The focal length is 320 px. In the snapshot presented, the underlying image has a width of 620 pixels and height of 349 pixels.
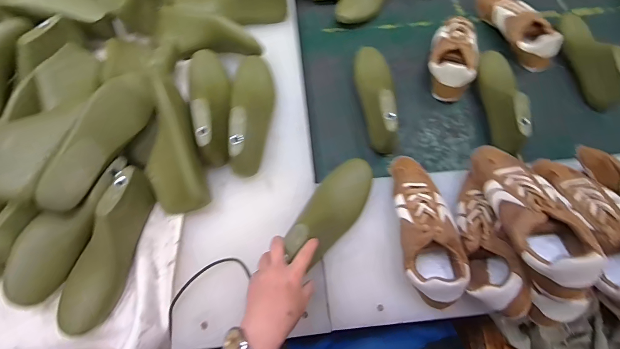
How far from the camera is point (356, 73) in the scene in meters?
0.719

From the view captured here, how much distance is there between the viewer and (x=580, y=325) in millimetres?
553

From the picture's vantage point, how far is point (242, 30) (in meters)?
0.643

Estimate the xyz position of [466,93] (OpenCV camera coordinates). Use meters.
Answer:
(0.340, -0.176, 0.706)

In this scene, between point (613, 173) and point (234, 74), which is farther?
point (234, 74)

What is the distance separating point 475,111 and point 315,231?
0.445 meters

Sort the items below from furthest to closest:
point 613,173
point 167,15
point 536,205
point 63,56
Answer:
1. point 167,15
2. point 63,56
3. point 613,173
4. point 536,205

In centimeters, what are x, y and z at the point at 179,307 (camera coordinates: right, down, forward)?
(-20.3, 20.7, 50.6)

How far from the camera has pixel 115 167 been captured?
53.2 cm

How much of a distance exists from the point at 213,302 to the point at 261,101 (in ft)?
1.232

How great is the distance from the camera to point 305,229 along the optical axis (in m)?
0.468

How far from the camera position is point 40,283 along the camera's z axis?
487mm

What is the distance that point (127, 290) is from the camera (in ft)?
1.686

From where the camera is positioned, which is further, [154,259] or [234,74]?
[234,74]

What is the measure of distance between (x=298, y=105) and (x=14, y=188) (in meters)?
0.469

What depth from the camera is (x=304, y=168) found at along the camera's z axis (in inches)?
23.91

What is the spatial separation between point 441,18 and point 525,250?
66.5 cm

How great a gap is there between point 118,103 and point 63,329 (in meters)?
0.345

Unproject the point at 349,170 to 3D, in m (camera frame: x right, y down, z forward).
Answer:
(0.067, -0.007, 0.547)

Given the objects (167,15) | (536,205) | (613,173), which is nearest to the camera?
(536,205)

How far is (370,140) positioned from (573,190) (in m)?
0.340

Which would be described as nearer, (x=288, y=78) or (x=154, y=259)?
(x=154, y=259)

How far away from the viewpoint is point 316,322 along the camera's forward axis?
50.0 cm
